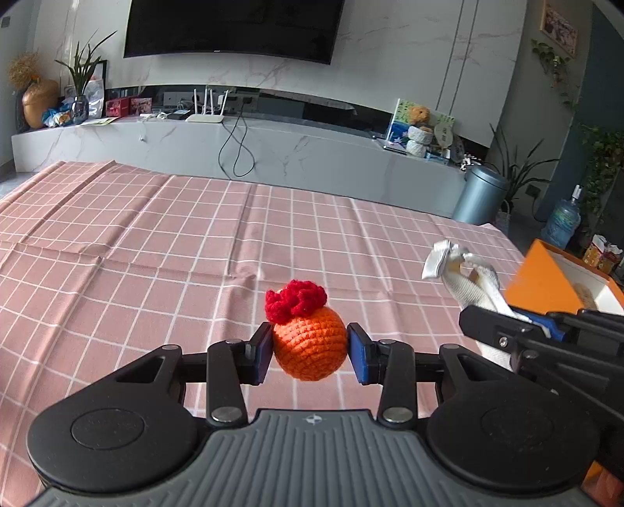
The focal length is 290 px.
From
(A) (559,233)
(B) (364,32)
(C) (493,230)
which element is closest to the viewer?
(C) (493,230)

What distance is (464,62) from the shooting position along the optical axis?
50.45 inches

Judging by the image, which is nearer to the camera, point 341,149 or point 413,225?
point 413,225

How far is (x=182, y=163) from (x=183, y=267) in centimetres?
133.8

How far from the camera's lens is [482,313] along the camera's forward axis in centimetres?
13.6

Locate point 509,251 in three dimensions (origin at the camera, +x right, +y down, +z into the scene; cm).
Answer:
(42.4, -1.8, 52.5)

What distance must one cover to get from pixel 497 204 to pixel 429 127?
0.59 metres

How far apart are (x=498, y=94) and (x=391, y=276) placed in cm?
186.1

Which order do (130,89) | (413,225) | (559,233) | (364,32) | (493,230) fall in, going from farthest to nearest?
(559,233)
(130,89)
(364,32)
(493,230)
(413,225)

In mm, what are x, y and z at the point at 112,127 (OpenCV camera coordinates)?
(-1141, -753, 1226)

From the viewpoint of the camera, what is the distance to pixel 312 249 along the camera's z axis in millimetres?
391

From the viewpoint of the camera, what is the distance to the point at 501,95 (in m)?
1.38

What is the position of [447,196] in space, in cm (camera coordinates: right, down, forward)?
(79.8, -37.9, 157.3)

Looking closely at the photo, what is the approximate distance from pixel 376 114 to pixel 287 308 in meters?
1.70

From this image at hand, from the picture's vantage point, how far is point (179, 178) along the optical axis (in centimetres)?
50.3

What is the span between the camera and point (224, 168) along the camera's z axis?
1.44 meters

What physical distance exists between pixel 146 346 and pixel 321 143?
53.51 inches

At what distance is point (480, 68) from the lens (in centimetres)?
129.3

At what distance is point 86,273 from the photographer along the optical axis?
26.5 cm

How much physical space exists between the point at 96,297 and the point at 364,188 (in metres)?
1.46

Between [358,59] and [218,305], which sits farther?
[358,59]

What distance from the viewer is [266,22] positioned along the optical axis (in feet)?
3.63

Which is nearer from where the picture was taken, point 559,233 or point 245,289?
point 245,289
